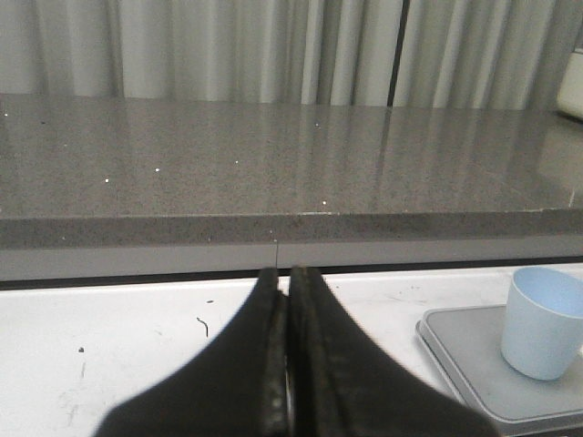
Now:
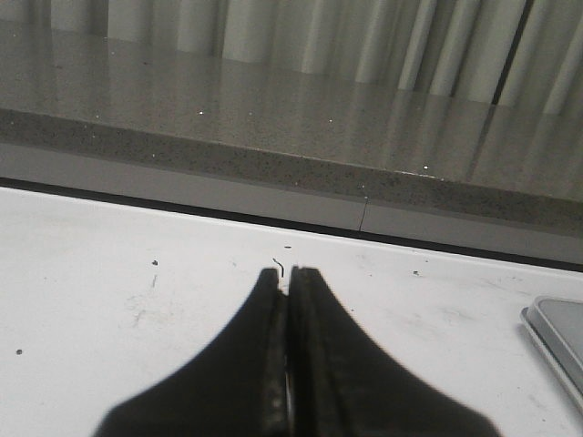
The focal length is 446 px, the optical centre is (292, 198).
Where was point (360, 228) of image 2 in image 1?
[276, 265]
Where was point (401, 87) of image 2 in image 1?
[304, 102]
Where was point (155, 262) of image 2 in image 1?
[81, 349]
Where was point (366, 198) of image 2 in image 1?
[275, 241]
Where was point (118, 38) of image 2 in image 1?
[11, 92]
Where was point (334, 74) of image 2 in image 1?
[240, 97]
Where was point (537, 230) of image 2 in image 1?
[426, 241]
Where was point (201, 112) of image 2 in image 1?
[107, 179]
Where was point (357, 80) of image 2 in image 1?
[261, 101]
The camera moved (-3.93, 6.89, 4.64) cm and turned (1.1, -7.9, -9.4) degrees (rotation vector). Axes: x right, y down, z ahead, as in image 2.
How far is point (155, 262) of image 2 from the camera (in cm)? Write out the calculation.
Match in image 1: (81, 349)
Lens distortion: small
Corrected for the turn = (81, 349) rotated by (-1.1, 7.9, 9.4) degrees = (130, 320)
Parallax in y = 320 − 262 = 58 px
Pixels from centre = 320 − 198 = 122 px
Depth = (focal length × move down − pixels from centre × move ahead) / parallax = (446 × 6.89 − 122 × 4.64) / 58 = (3072.94 − 566.08) / 58 = 2506.86 / 58 = 43.2 cm
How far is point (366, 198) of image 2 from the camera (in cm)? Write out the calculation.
Match in image 1: (275, 241)
Lens distortion: small
Corrected for the turn = (275, 241) rotated by (-1.1, 7.9, 9.4) degrees = (329, 251)
Parallax in y = 251 − 198 = 53 px
Pixels from centre = 251 − 198 = 53 px
Depth = (focal length × move down − pixels from centre × move ahead) / parallax = (446 × 6.89 − 53 × 4.64) / 53 = (3072.94 − 245.92) / 53 = 2827.02 / 53 = 53.3 cm
